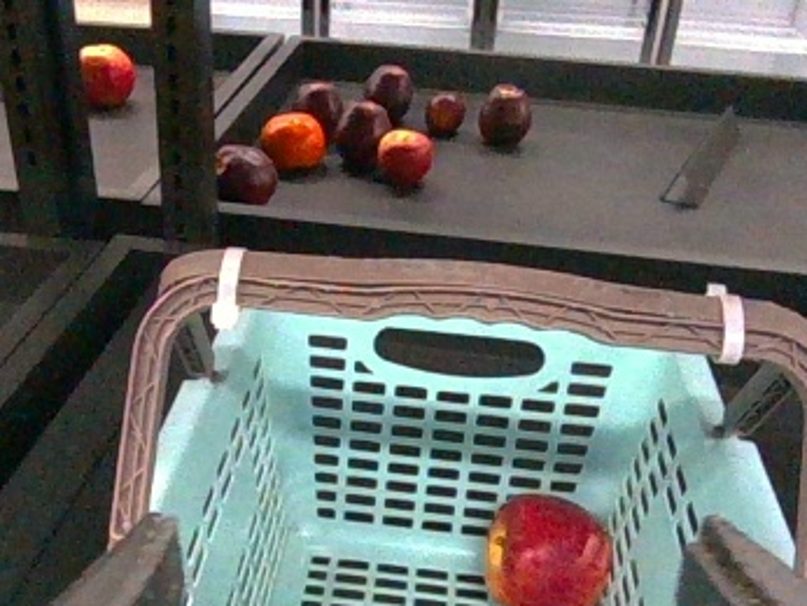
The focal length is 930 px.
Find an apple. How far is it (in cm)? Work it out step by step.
Pixel: (549, 553)
Edge pixels: (488, 545), (610, 575)
Apparent span = sqrt((610 - 488)**2 + (575 - 545)**2) = 126 px
Actual span ~ 7.7 cm
Distance = focal length * actual span / apparent span = 930 * 7.7 / 126 = 56.8 cm
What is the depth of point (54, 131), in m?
0.902
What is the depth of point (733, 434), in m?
0.455
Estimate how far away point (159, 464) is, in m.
0.421
